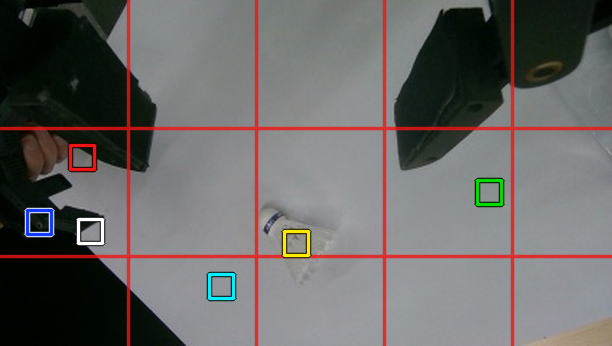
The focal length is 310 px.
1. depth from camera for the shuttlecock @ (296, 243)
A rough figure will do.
It's about 11 in away.
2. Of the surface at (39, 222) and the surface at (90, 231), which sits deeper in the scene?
The surface at (90, 231) is deeper.
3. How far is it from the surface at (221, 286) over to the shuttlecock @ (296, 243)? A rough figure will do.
That's roughly 6 in.
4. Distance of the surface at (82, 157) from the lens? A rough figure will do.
About 15 in from the camera.
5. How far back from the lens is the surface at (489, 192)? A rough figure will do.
About 10 in from the camera.
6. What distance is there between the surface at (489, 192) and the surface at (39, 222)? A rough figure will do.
That's roughly 15 in.
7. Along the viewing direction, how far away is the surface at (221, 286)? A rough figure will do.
About 15 in from the camera.
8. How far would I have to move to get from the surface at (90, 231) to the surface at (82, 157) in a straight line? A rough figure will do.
It's about 4 in.
